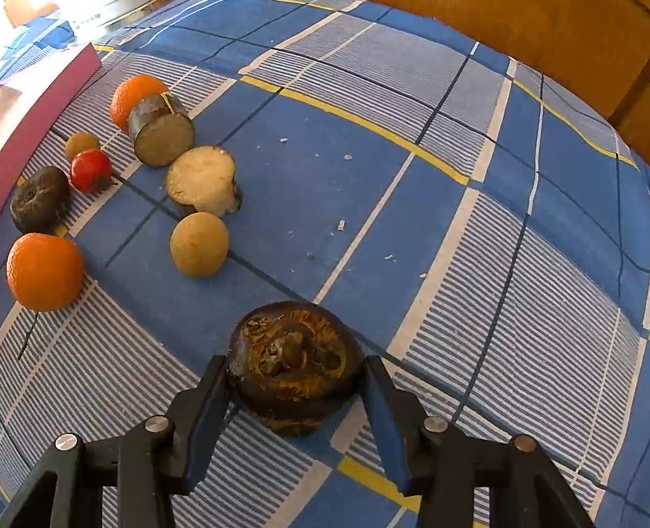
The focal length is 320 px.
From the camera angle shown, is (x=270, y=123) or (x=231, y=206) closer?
(x=231, y=206)

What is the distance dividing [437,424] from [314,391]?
40 mm

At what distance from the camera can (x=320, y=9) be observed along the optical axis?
244mm

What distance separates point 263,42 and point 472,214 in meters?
0.207

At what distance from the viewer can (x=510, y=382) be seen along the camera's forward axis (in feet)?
0.396

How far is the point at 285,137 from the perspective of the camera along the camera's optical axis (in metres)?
0.167

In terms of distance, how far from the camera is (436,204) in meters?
0.154

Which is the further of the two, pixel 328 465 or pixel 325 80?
pixel 325 80

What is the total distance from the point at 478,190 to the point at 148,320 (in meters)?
0.179

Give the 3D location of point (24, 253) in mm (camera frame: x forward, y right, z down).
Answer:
(91, -128, -6)

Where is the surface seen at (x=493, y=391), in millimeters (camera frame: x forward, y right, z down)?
(119, 76, 55)

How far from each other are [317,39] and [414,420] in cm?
26.9

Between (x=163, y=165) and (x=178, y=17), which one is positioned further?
(x=178, y=17)

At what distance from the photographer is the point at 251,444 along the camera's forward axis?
4.13 inches

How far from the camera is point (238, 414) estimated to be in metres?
0.110

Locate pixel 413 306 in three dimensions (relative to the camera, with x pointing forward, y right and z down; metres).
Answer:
(0.133, 0.038, 0.018)

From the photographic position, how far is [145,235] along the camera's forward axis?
0.451ft

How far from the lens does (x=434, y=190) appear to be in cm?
15.8

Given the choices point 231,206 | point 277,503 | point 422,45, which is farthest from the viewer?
point 422,45

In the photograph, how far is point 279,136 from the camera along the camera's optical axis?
0.167 m

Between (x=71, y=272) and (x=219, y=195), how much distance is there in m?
0.077

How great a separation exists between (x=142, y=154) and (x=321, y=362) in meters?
0.136

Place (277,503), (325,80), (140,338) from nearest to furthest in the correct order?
(277,503), (140,338), (325,80)
